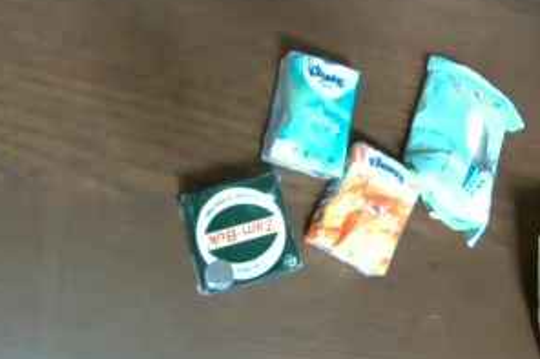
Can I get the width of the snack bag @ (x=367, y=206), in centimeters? 5.4 cm.
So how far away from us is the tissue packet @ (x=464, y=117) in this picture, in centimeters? 40.0 cm.
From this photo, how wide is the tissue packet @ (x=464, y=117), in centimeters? 6.0 cm.
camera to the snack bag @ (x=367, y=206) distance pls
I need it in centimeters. 37.6 cm.
